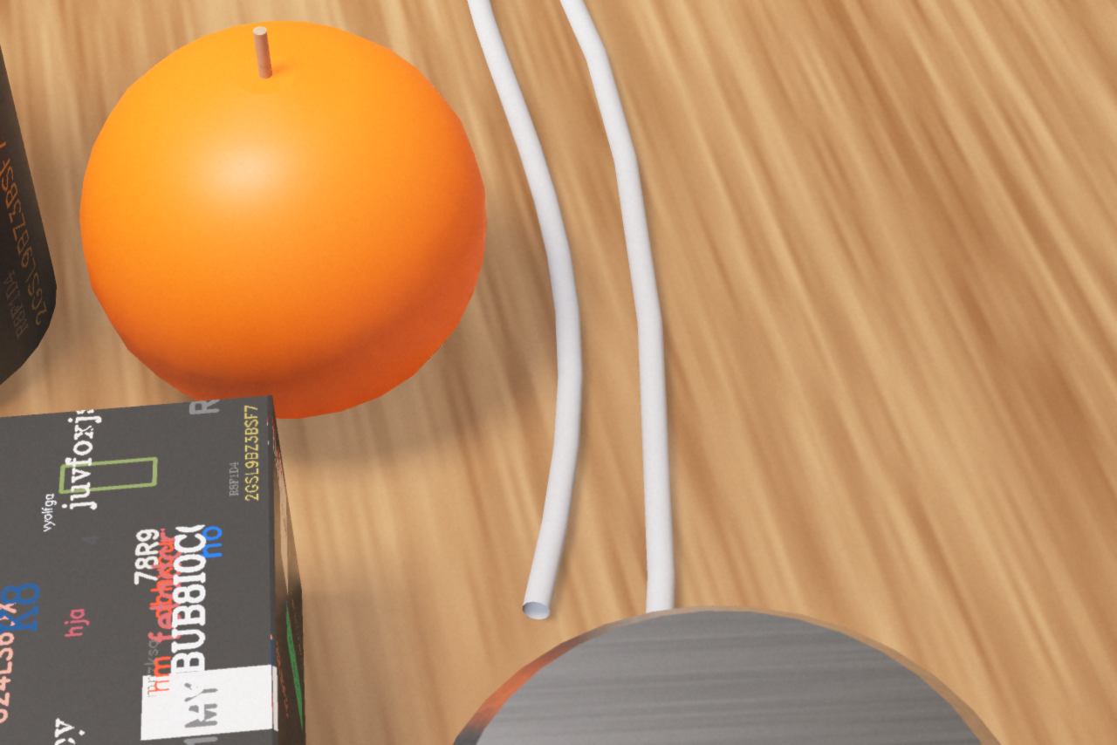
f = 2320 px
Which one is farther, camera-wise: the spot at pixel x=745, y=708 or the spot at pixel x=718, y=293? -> The spot at pixel x=718, y=293.
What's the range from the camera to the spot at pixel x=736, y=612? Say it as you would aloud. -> Twenty-nine centimetres.
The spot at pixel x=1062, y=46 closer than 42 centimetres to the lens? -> No.
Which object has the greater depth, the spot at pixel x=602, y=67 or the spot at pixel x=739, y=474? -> The spot at pixel x=602, y=67.
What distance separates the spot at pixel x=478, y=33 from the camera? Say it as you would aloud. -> Fifty-five centimetres.
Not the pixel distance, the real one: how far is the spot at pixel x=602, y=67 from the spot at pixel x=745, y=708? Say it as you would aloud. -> Twenty-eight centimetres.
